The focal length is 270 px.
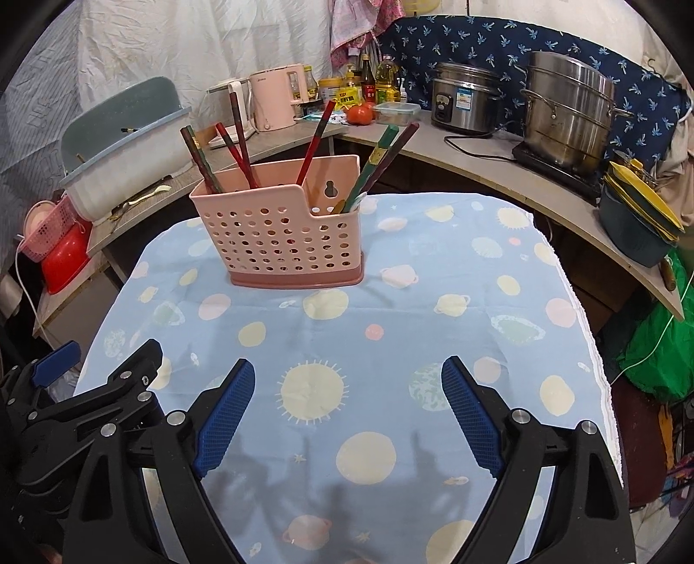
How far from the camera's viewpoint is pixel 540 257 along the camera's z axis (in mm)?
328

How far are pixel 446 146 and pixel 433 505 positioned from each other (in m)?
0.794

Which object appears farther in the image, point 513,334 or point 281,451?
point 513,334

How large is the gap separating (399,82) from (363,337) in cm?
109.8

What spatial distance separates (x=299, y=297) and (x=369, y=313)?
89 mm

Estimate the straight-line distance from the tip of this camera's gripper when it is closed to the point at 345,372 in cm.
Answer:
13.8

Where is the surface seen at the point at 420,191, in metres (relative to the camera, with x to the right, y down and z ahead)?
(0.226, -0.322, 0.796)

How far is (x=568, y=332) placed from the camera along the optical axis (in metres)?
0.246

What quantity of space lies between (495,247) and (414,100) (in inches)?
46.90

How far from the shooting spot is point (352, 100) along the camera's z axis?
84.9 centimetres

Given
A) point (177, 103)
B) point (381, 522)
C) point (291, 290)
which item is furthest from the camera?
point (177, 103)

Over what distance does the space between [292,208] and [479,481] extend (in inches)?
12.13

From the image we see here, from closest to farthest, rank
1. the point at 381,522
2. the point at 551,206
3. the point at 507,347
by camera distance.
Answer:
the point at 381,522, the point at 507,347, the point at 551,206

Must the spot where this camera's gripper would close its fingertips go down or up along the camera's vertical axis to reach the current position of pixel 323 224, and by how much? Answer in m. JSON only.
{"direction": "up", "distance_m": 0.106}

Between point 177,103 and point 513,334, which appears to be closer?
point 513,334

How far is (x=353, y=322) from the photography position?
299mm

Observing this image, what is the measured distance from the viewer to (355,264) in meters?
0.322

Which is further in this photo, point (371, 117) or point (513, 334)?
point (371, 117)

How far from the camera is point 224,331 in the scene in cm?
30.2

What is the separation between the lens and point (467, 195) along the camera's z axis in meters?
0.451

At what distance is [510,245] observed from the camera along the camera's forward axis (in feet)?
1.150

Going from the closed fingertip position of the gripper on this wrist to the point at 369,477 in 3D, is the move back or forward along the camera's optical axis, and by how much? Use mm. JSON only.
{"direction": "forward", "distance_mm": 61}

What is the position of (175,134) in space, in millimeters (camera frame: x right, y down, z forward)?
(-440, -398, 488)

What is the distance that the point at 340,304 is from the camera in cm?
31.6

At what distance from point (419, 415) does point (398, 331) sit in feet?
0.314

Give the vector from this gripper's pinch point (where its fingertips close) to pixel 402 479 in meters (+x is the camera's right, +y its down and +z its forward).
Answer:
(0.044, 0.122, 0.056)

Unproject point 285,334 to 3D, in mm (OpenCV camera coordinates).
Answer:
(-72, 47, 296)
